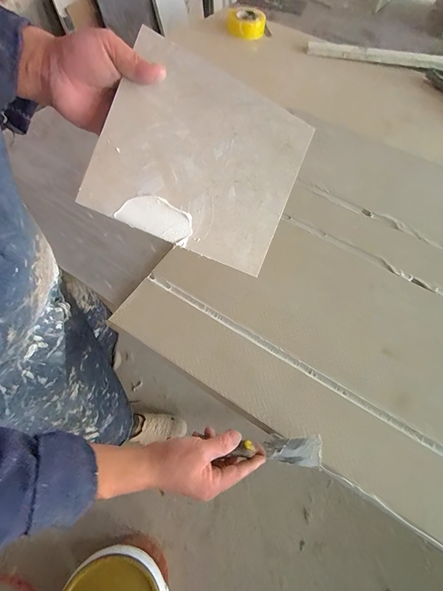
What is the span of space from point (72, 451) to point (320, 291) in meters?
0.450

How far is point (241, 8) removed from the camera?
1018mm

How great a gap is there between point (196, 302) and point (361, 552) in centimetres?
112.8

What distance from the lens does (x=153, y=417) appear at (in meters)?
1.093

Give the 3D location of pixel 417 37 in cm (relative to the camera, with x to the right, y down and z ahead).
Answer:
(70.6, -92.7, 103.0)

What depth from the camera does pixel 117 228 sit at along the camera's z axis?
0.586m

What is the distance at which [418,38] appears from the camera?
1.026m

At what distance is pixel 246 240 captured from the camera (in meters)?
0.354

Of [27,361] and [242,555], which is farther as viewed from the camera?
[242,555]

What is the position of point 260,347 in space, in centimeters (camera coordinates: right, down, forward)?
(6.4, 8.5, 47.6)

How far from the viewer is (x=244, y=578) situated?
928 millimetres

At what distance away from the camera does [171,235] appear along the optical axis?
0.334 metres

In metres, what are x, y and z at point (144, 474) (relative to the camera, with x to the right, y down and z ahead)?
(-0.092, 0.212, 0.344)

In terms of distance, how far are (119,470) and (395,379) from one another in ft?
1.393

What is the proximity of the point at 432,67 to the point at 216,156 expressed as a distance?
40.92 inches

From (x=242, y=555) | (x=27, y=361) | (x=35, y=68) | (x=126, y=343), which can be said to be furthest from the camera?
(x=126, y=343)

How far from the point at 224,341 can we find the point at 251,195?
9.36 inches

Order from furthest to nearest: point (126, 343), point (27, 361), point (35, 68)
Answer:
point (126, 343), point (27, 361), point (35, 68)

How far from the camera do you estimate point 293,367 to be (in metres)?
0.463

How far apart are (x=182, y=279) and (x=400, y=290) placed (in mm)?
407

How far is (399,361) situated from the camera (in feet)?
1.560

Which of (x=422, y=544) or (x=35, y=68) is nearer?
(x=35, y=68)

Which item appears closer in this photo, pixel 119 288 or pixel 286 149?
pixel 286 149
